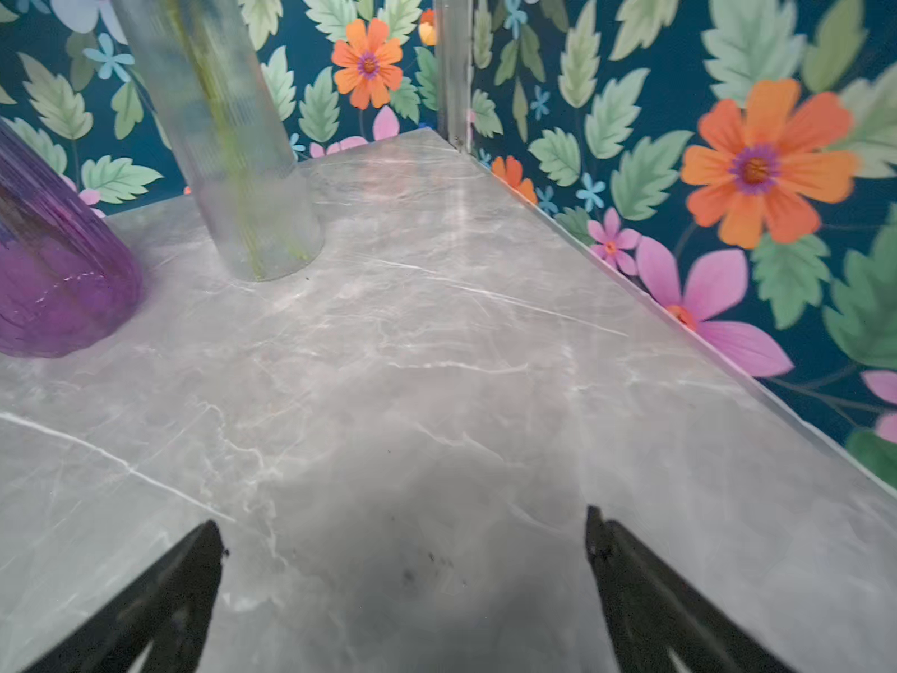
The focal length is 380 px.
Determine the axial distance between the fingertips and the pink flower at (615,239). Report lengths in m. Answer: 0.271 m from the fingertips.
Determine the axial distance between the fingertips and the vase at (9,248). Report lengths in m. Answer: 0.170 m from the fingertips.
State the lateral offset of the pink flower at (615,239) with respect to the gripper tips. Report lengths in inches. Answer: Roughly 7.5 in right for the pink flower at (615,239).
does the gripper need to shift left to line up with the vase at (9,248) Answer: yes
